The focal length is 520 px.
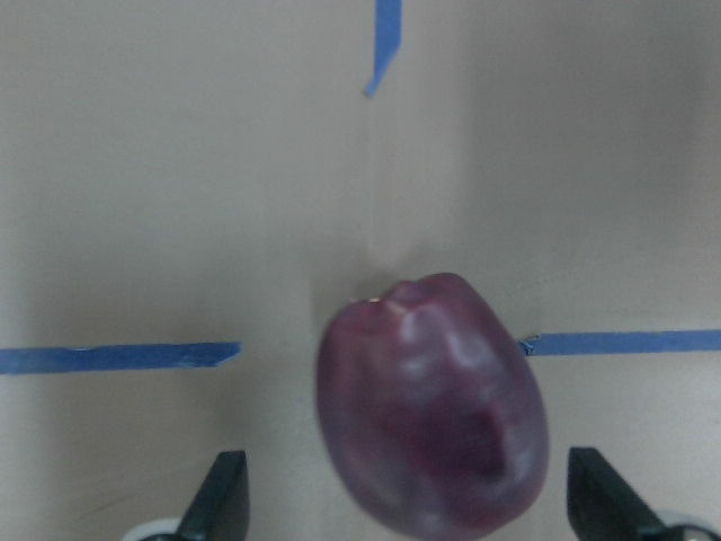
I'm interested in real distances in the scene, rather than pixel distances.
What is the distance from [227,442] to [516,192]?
15.5cm

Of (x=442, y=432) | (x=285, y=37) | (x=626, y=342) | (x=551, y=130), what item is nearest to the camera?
(x=442, y=432)

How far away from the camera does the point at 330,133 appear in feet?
0.646

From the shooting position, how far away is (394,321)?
171 mm

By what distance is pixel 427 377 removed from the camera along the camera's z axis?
16.2 cm

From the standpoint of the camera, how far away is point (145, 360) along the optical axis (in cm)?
20.1

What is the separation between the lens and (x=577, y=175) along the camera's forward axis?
0.214 metres

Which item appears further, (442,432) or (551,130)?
(551,130)

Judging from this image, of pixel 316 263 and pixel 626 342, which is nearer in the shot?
pixel 316 263

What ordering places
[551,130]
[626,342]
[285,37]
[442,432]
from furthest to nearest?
[626,342] → [551,130] → [285,37] → [442,432]

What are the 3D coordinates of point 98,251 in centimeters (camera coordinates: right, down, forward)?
(-9.8, -0.8, 19.2)

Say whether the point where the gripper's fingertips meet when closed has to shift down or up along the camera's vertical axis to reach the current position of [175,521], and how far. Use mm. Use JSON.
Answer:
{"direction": "down", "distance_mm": 45}

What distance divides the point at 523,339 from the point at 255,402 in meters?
0.115

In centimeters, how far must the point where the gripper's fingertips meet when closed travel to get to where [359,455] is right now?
1.7

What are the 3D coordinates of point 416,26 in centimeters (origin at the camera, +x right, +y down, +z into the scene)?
(2.0, -9.2, 19.4)

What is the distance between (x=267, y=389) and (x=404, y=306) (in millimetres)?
72

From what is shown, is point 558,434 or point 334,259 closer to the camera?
point 334,259

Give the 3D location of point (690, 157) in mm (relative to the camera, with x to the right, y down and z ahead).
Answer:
(138, -49, 220)

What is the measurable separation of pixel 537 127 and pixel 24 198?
0.194 metres

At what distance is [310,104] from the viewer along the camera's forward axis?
19.4 centimetres

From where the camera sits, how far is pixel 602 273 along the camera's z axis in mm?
223

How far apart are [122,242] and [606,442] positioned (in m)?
0.223

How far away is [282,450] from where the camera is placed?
21.6cm

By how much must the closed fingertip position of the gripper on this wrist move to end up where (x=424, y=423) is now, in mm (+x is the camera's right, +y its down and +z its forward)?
(6, -11, 1)

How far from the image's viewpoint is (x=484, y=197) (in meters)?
0.210

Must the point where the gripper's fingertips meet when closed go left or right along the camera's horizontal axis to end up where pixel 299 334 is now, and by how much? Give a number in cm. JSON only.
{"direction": "left", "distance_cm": 3.8}

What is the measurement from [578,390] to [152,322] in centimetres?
18.1
